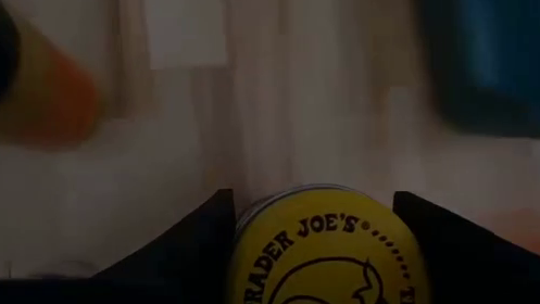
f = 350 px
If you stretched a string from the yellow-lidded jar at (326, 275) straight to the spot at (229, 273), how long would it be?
approx 20 millimeters
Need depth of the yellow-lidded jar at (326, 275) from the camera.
72 millimeters from the camera.
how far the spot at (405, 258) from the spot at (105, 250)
It comes to 159 millimeters.
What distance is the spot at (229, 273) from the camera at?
It's about 74 millimeters away.
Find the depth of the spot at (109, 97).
The camera is 188 millimeters from the spot at (109, 97).
